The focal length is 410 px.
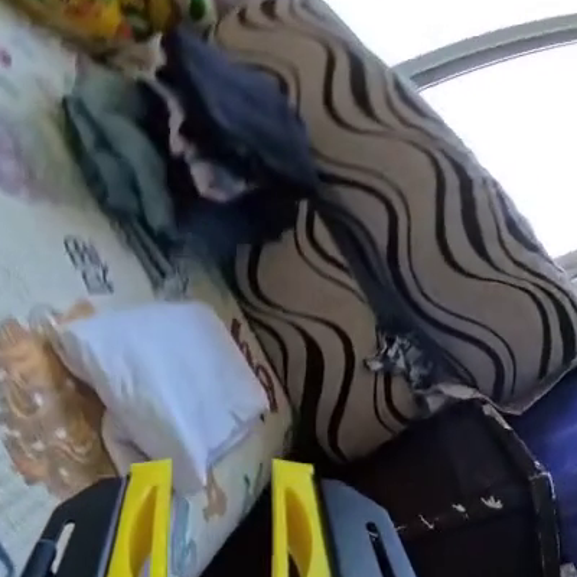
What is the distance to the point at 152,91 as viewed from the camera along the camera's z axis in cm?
69.0

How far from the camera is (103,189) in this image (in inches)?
23.30

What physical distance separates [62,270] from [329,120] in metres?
0.741

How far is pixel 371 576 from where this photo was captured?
6.9 centimetres

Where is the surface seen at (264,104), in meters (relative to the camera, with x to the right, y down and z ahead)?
(-0.031, -0.330, 0.720)

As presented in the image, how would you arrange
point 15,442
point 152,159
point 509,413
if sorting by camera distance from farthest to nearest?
point 509,413 > point 152,159 > point 15,442

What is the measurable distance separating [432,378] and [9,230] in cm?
89.3

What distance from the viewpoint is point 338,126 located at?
0.963m

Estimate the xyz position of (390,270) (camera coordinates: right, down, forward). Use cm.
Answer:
(22.5, -4.8, 93.1)

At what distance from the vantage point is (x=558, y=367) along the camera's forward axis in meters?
0.850

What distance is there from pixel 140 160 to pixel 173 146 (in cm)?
5.6

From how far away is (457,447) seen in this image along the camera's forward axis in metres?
0.694

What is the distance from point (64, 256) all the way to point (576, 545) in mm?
878

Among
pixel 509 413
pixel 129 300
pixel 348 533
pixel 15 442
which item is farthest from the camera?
pixel 509 413

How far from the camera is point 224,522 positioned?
1.500 feet

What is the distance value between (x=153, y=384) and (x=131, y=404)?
0.124ft

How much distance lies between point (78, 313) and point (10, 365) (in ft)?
0.411

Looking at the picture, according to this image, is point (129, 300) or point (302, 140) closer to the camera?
point (129, 300)

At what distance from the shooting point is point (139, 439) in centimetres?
35.4

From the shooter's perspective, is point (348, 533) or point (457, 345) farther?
point (457, 345)

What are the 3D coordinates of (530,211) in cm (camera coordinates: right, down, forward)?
(87.5, -34.8, 142.5)

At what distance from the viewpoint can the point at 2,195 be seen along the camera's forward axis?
1.305 feet
